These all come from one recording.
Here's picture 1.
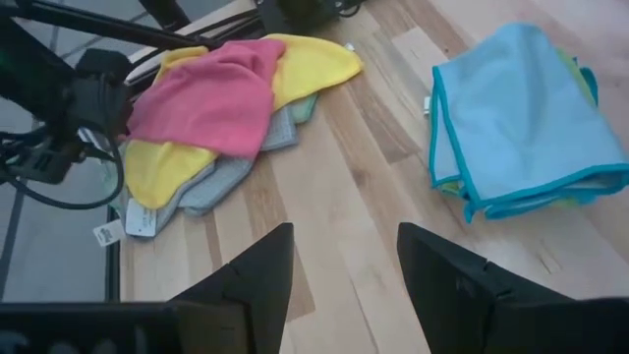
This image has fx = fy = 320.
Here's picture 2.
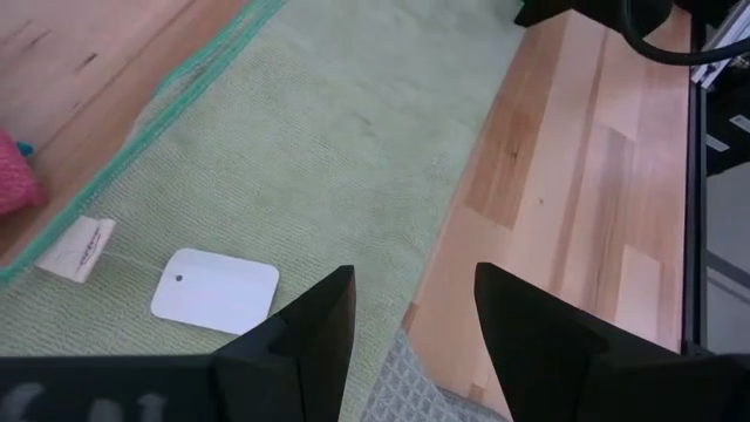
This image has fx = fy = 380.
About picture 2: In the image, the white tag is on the left.
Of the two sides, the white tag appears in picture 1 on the left.
